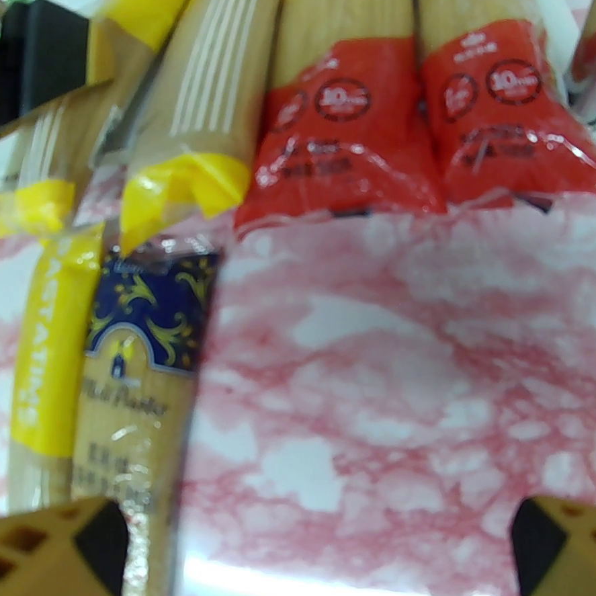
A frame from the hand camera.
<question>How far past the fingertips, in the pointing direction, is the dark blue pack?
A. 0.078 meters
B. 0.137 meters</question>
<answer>B. 0.137 meters</answer>
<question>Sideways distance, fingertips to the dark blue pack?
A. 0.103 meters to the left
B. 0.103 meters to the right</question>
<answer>A. 0.103 meters to the left</answer>
